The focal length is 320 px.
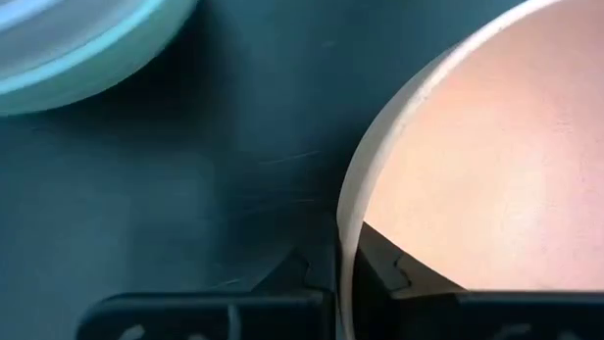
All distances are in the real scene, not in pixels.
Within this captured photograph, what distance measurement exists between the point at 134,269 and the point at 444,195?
0.434 feet

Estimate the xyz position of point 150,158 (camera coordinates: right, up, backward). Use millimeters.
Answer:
(-66, 5, -139)

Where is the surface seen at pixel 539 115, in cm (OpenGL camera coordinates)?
(9.2, 2.1, -12.0)

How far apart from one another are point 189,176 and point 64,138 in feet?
0.171

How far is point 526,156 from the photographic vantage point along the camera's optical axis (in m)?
0.126

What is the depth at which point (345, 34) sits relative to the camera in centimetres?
16.0

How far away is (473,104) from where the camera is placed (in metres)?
0.113

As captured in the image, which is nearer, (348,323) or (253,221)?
(348,323)

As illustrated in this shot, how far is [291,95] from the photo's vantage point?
0.153 m

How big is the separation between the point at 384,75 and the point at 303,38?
45 millimetres

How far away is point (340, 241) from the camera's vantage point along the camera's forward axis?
0.085m

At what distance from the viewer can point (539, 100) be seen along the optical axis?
117mm

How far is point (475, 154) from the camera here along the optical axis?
122mm

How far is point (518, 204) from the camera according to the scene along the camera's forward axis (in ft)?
0.426

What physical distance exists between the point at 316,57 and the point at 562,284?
0.148 m

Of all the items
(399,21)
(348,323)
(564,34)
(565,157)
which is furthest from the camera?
(399,21)

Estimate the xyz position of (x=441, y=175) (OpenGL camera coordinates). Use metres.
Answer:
(0.054, -0.002, -0.120)

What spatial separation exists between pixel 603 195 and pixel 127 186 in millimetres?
201

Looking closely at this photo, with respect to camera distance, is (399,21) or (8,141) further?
(399,21)

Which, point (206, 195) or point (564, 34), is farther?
point (206, 195)

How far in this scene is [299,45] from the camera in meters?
0.155

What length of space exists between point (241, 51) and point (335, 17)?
0.051 metres

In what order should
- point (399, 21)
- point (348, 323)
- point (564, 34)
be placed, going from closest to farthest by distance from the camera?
1. point (348, 323)
2. point (564, 34)
3. point (399, 21)
